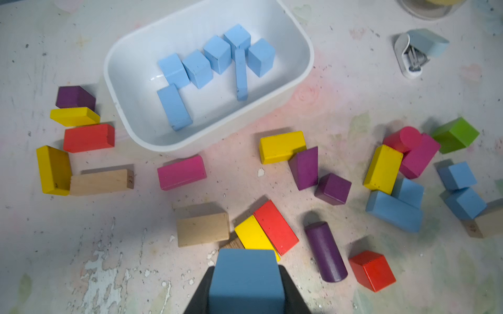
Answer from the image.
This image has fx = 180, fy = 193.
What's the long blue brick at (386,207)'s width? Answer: 3.1 centimetres
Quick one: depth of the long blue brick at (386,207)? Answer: 22.6 centimetres
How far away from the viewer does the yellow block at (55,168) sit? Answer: 22.9 centimetres
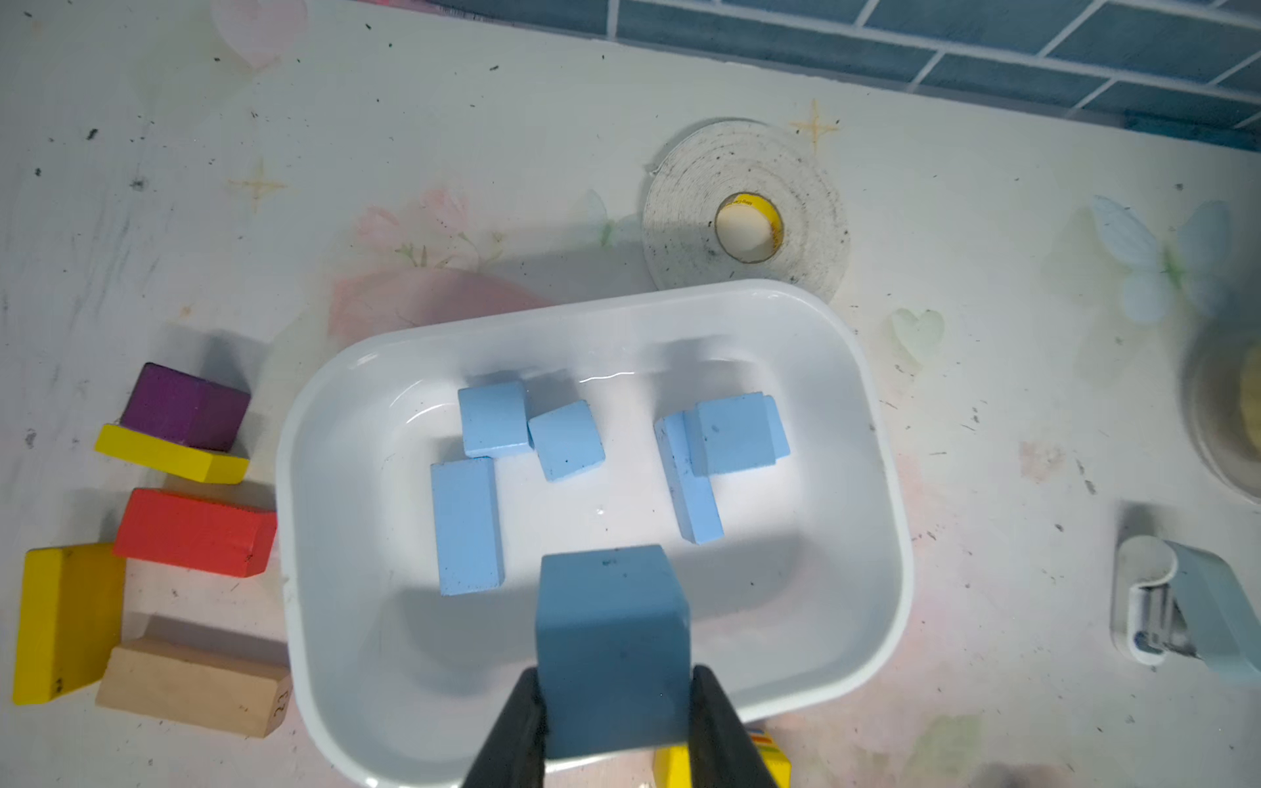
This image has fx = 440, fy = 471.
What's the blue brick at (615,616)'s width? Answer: 2.9 centimetres
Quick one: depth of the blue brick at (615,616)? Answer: 8.3 centimetres
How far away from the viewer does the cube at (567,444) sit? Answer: 20.9 centimetres
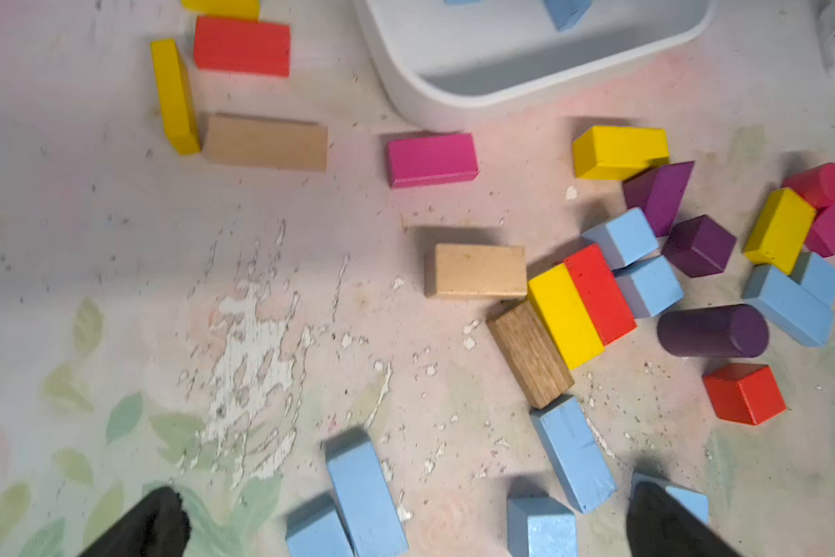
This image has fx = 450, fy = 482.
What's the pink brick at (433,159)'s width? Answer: 3.1 centimetres
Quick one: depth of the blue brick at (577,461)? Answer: 28.1 centimetres
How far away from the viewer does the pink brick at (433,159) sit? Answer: 30.2 centimetres
